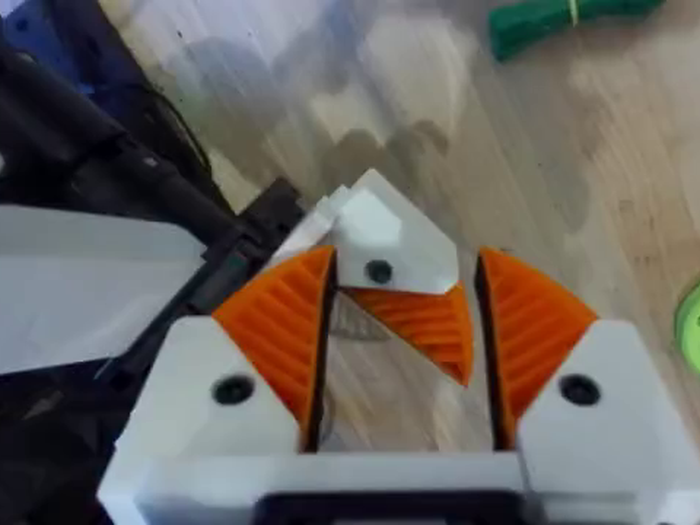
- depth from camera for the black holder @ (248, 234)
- 20.1 cm
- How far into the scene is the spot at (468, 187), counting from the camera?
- 36.6 cm
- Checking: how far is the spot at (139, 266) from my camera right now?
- 18.0 cm
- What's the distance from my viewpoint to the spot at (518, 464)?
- 9.5 cm
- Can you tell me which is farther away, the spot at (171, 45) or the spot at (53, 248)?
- the spot at (171, 45)
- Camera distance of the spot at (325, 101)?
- 36.3 cm
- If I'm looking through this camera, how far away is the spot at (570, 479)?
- 9.2 cm
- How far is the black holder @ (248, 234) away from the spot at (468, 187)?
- 20.8 cm
